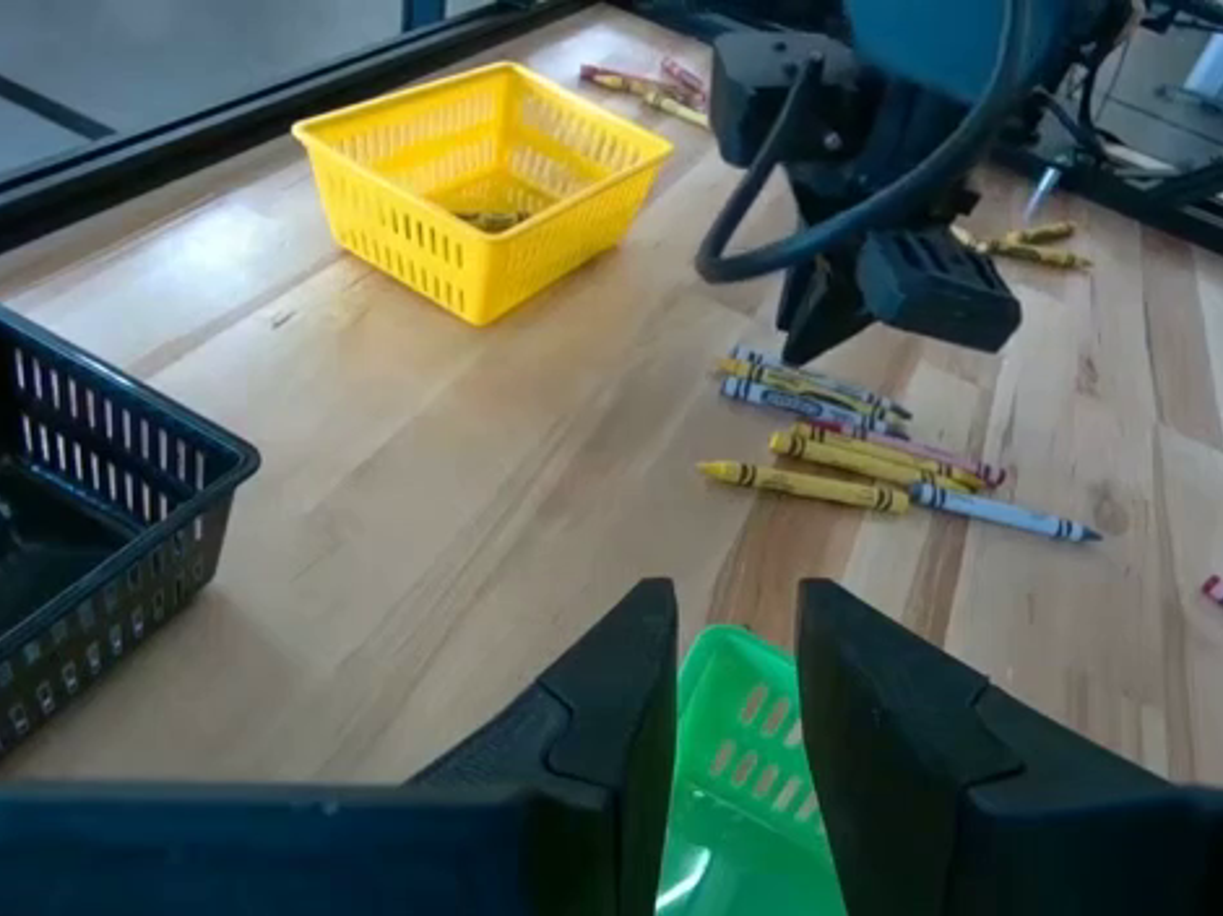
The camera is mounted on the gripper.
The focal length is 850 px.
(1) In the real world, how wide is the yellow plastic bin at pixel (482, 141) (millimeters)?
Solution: 134
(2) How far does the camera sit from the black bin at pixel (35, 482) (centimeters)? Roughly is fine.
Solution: 27
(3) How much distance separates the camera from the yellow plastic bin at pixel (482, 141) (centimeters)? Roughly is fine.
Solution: 46
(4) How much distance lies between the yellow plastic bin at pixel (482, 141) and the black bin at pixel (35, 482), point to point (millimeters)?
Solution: 286
